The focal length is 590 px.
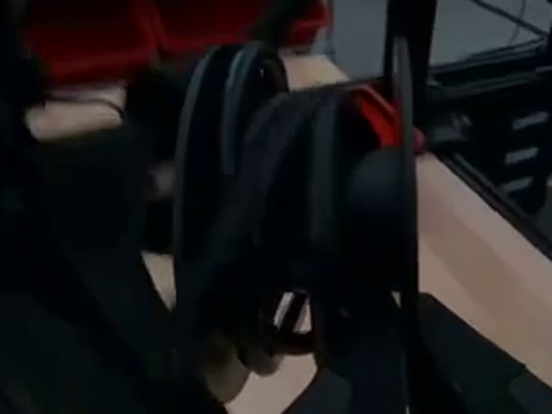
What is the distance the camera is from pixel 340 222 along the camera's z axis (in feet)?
0.34

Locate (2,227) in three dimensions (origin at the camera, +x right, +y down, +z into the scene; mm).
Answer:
(-50, 4, 117)

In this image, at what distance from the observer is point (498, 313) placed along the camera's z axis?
36.8 cm

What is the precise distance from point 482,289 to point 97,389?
330mm

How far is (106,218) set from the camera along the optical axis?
0.414 feet

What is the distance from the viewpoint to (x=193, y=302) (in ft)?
0.35

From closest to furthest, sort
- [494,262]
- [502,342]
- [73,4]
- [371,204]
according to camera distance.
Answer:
[371,204]
[502,342]
[494,262]
[73,4]

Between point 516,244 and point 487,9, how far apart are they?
10.082 ft

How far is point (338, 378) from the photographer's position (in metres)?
0.07

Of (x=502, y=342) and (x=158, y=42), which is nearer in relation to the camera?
(x=502, y=342)

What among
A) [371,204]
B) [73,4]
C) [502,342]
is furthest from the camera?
[73,4]

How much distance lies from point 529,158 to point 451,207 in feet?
0.79

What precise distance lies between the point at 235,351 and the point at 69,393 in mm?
29

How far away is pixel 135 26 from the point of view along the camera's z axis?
1.81 metres

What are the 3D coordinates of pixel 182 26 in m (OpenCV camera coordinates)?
(-0.279, -0.552, 1.857)

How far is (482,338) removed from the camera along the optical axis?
8.0cm

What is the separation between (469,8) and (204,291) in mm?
3410

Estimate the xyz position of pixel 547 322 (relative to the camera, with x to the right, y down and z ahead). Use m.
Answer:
(0.175, 0.075, 0.360)

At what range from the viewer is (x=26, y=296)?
0.11 m

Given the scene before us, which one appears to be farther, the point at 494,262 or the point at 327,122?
the point at 494,262

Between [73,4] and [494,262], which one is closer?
[494,262]

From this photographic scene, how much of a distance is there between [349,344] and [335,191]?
0.03 m

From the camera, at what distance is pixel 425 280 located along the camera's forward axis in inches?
15.67
